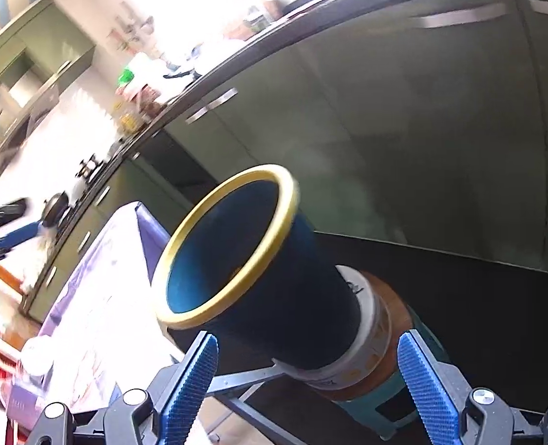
[request] I wonder if pixel (286, 266) is further away from the camera than pixel (457, 297).
[reply] no
[request] Which is more close to camera, pixel (112, 310) or the black floor mat at (500, 311)?
[reply] It looks like pixel (112, 310) is nearer.
[request] which is deeper pixel (187, 167) or pixel (309, 353)
[reply] Pixel (187, 167) is deeper.
[request] How far off is pixel (331, 364) from whoever took this picture?
[reply] That's 42.5 centimetres.
[request] Estimate the distance that separates pixel (112, 310) and the black floor mat at (500, 311).
[reply] Close to 85.4 centimetres.
[request] distance from camera to pixel (136, 177)?
[reply] It's about 189.8 centimetres away.
